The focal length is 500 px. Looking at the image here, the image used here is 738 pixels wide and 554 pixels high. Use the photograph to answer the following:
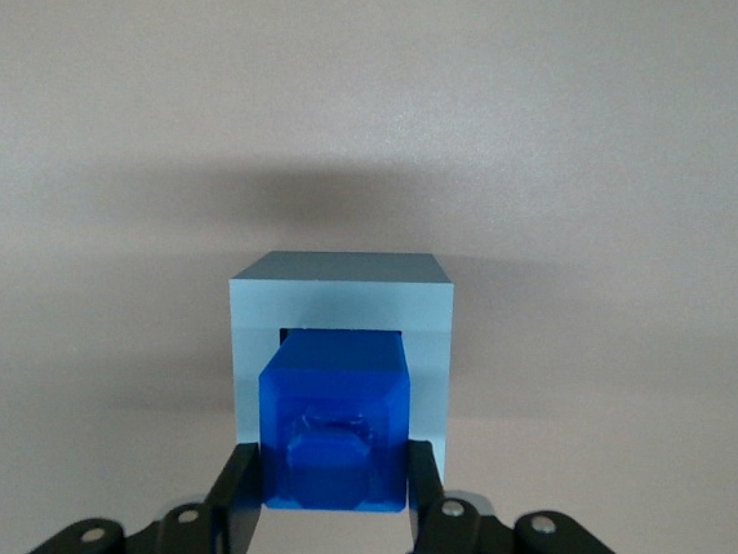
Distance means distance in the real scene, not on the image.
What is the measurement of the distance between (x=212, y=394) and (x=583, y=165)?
0.247 m

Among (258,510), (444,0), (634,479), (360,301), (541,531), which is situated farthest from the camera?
(634,479)

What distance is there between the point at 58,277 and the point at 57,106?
0.094 meters

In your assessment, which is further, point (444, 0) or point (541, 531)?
point (444, 0)

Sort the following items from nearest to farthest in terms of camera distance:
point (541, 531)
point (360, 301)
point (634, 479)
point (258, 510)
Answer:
point (541, 531) < point (258, 510) < point (360, 301) < point (634, 479)

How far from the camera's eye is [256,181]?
0.890 ft

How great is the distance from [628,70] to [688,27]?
0.115 ft

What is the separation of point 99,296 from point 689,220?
1.094 ft

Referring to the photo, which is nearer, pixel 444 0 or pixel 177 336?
pixel 444 0

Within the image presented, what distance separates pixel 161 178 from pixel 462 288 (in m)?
0.177

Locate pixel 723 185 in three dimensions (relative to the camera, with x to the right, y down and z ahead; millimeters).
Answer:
(192, -50, 268)

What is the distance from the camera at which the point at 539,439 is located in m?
0.295

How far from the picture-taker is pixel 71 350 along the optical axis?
29.0 centimetres

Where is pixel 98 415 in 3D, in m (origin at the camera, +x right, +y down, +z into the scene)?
(-0.163, 0.083, 0.297)

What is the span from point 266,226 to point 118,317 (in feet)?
0.337

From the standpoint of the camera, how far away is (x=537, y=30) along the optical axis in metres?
0.256

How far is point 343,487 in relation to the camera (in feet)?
0.477

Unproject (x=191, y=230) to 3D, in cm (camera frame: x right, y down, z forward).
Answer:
(-9.9, -2.6, 27.6)

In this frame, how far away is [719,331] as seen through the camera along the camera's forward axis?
11.09 inches

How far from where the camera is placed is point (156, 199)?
0.274 meters

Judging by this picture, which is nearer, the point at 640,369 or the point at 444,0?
the point at 444,0

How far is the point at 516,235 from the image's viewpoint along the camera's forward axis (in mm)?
274

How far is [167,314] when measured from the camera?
285mm
